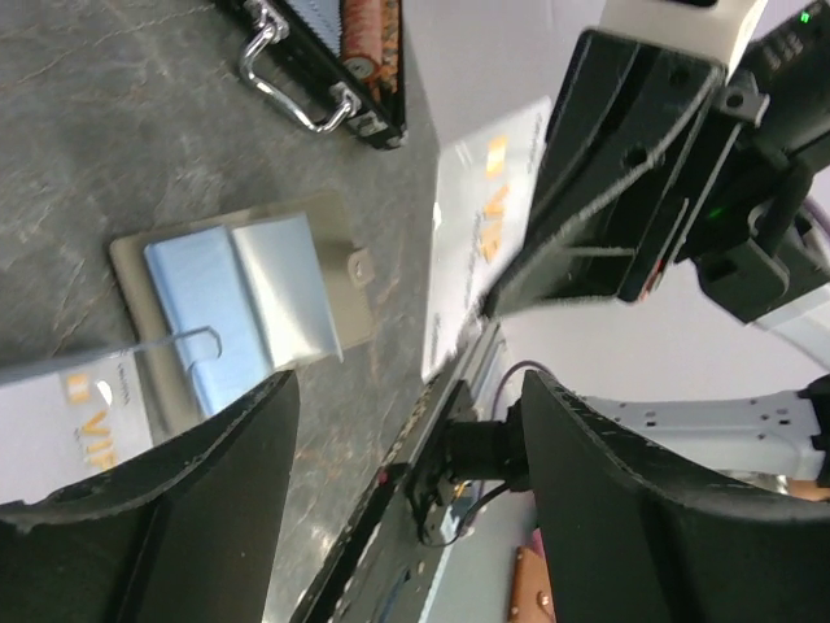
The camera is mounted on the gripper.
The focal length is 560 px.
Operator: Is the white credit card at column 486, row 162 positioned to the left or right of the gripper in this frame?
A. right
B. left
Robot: A
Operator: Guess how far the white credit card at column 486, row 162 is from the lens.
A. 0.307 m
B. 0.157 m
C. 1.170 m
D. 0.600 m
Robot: B
